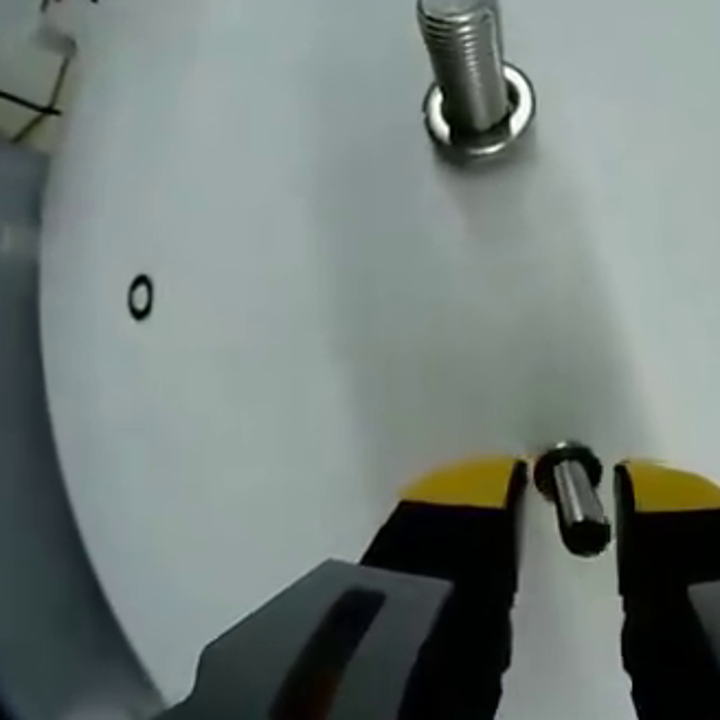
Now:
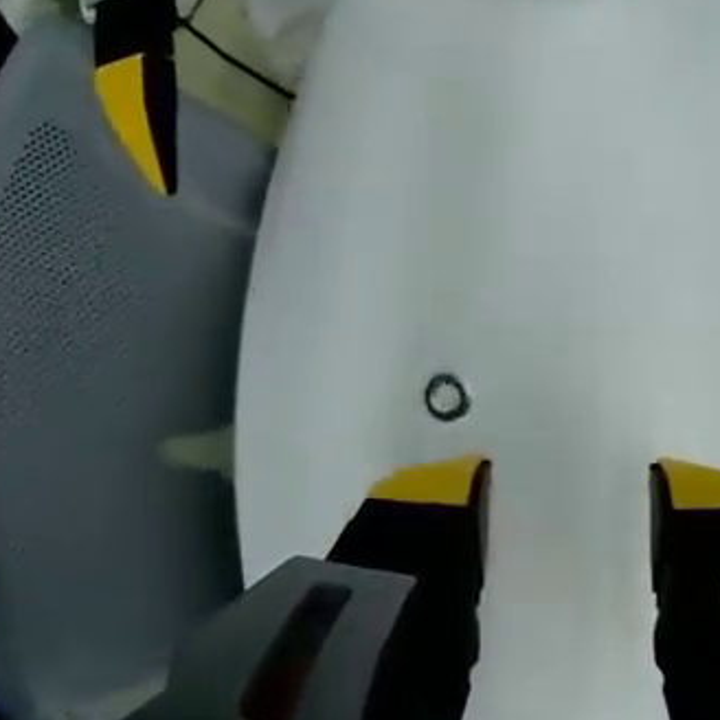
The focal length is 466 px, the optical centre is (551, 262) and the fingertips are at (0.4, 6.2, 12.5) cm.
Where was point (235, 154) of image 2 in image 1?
[17, 167]
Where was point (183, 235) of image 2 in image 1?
out of view
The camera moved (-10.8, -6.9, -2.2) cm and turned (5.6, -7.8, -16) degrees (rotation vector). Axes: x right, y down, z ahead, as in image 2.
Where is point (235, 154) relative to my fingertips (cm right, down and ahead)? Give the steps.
Same point in image 1: (17, 167)
Lens distortion: too large to triangulate
Depth by eye ~ 20.2 cm
Right of the camera ~ -16.8 cm
Down from the camera ~ -5.7 cm
From the fingertips = (right, down, depth) - fingertips = (-16.8, -5.7, 20.2) - (0.4, 6.2, 12.5) = (-17.2, -11.9, 7.7) cm
Would the fingertips close on that exact spot? no
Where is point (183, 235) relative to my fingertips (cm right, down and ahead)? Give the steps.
Same point in image 1: out of view, so can't triangulate
Depth by eye ~ 17.4 cm
Right of the camera ~ -17.8 cm
Down from the camera ~ -1.3 cm
From the fingertips = (right, down, depth) - fingertips = (-17.8, -1.3, 17.4) - (0.4, 6.2, 12.5) = (-18.2, -7.5, 4.9) cm
Would the fingertips close on that exact spot? no
